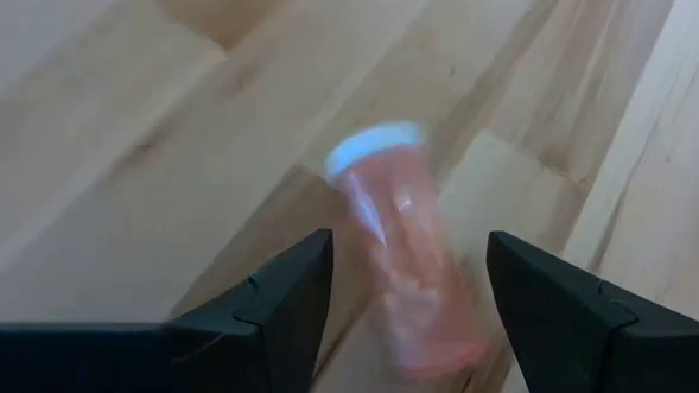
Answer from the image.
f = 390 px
Estimate the distance between the camera and the pink-red bottle at pixel (404, 261). Use centimeters.
Answer: 11.0 cm.
In the wrist camera image, what side-to-side and up-down translation aligns the tool tip with the pink-red bottle at pixel (404, 261), in centimeters?
Answer: 0.4 cm to the left and 0.3 cm down.
